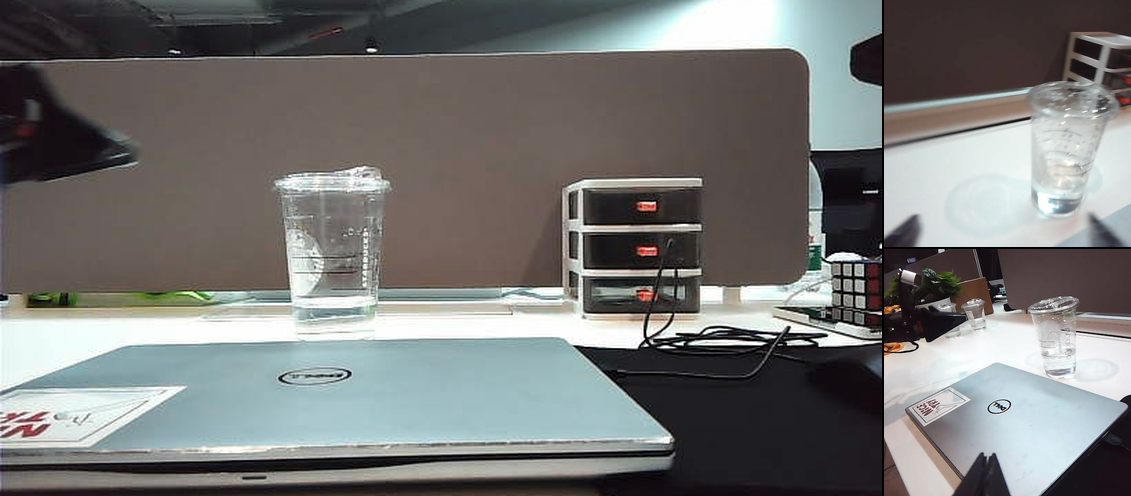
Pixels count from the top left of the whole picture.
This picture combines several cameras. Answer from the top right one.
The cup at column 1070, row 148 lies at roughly 0.236 meters from the camera.
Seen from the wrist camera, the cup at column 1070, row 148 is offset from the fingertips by 0.052 meters right.
